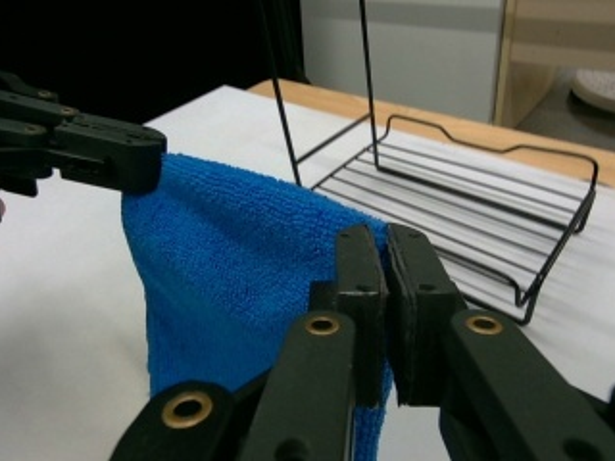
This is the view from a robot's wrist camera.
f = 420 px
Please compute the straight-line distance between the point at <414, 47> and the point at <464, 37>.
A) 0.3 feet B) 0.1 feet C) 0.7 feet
C

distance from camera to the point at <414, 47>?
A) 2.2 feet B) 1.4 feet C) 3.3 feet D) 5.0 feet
D

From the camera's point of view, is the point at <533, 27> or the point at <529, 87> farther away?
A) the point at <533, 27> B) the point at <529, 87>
B

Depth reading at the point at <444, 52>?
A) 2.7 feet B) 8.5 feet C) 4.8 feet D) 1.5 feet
C

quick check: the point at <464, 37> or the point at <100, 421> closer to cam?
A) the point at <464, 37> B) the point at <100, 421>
B

